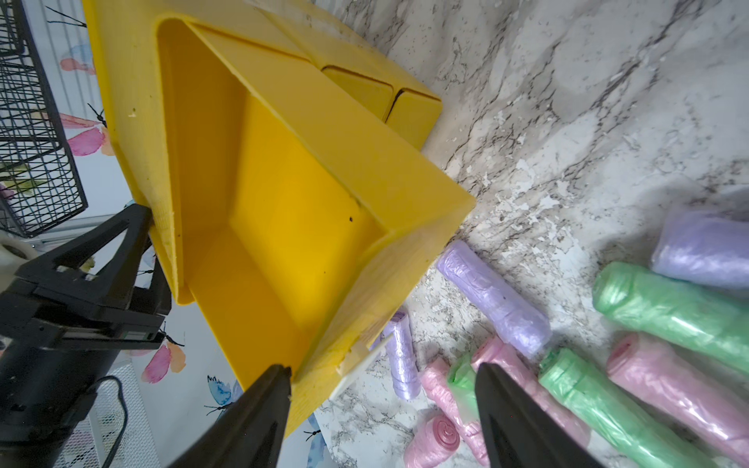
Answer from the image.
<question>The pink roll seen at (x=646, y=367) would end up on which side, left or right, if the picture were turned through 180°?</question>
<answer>left</answer>
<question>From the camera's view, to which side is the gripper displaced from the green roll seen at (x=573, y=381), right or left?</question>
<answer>left</answer>
